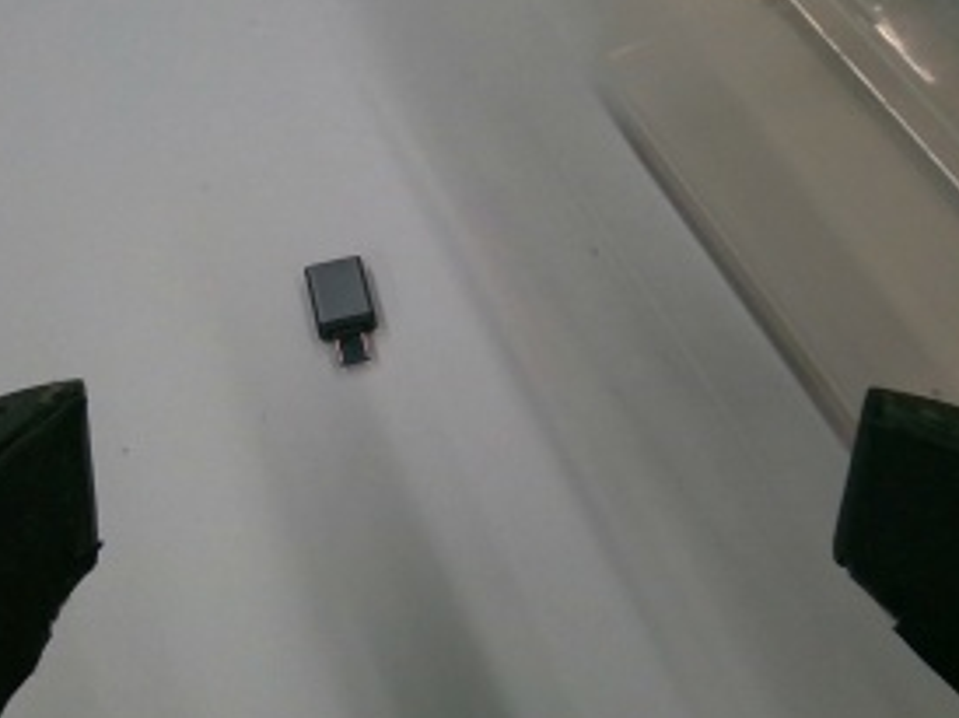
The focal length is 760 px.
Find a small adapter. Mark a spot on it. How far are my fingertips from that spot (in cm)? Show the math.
Where the fingertips would meet: at (447, 390), depth ≈ 11.2 cm
Small adapter: at (344, 309), depth ≈ 18.5 cm
Forward = object depth − fingertip depth = 18.5 − 11.2 = 7.3 cm
Right of the fingertips ≈ -1.9 cm
Down from the fingertips ≈ -1.5 cm
Distance = √(forward² + right² + down²) = √(7.3² + (-1.9)² + (-1.5)²) = 7.7 cm
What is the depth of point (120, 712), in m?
0.159
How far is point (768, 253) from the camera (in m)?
0.197
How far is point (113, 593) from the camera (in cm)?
16.7
